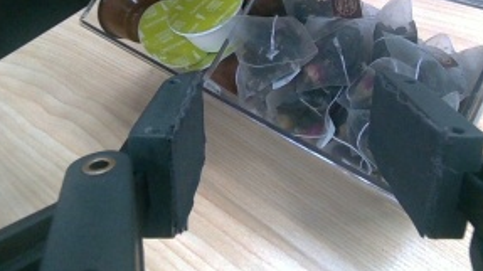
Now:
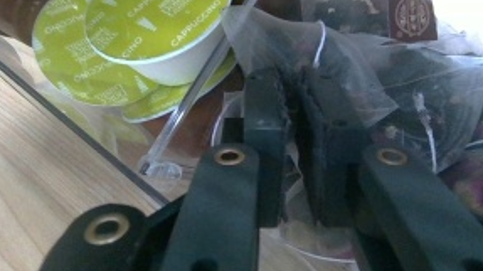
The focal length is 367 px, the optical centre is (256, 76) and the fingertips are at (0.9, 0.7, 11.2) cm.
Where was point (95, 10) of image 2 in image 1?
[172, 12]
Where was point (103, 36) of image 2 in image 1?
[178, 24]
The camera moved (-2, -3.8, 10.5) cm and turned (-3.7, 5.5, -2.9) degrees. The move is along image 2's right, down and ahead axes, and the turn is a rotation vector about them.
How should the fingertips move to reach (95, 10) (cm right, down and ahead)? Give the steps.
Same point in image 1: (172, 12)
Lens distortion: small
With the camera's turn undone = (172, 12) rotated by (3.7, -5.5, 2.9) degrees = (137, -20)
Shift in x = 137 − 95 = 42 px
Pixels from centre = 137 − 256 = -119 px
Depth = (focal length × move right − pixels from centre × move ahead) ÷ shift = (367 × (-2) − (-119) × 10.5) ÷ 42 = (-734 − (-1249.5)) ÷ 42 = 515.5 ÷ 42 = 12.3 cm
Right of the camera = (x − centre x) × depth ÷ focal length = (95 − 256) × 12.3 ÷ 367 = -5.4 cm
Down from the camera = (y − centre y) × depth ÷ focal length = (10 − 76) × 12.3 ÷ 367 = -2.2 cm
Offset = (right, down, depth) − fingertips = (-5.4, -2.2, 12.3) − (0.9, 0.7, 11.2) = (-6.3, -2.9, 1.1) cm
Would the fingertips close on that exact spot? no
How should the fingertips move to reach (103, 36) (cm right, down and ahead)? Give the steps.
Same point in image 1: (178, 24)
Lens distortion: small
With the camera's turn undone = (178, 24) rotated by (3.7, -5.5, 2.9) degrees = (143, -7)
Shift in y = -7 − 36 = -43 px
Pixels from centre = -7 − 76 = -83 px
Depth = (focal length × move down − pixels from centre × move ahead) ÷ shift = (367 × (-3.8) − (-83) × 10.5) ÷ (-43) = (-1394.6 − (-871.5)) ÷ (-43) = -523.1 ÷ (-43) = 12.2 cm
Right of the camera = (x − centre x) × depth ÷ focal length = (103 − 256) × 12.2 ÷ 367 = -5.1 cm
Down from the camera = (y − centre y) × depth ÷ focal length = (36 − 76) × 12.2 ÷ 367 = -1.3 cm
Offset = (right, down, depth) − fingertips = (-5.1, -1.3, 12.2) − (0.9, 0.7, 11.2) = (-6.0, -2.0, 1.0) cm
Would the fingertips close on that exact spot? no
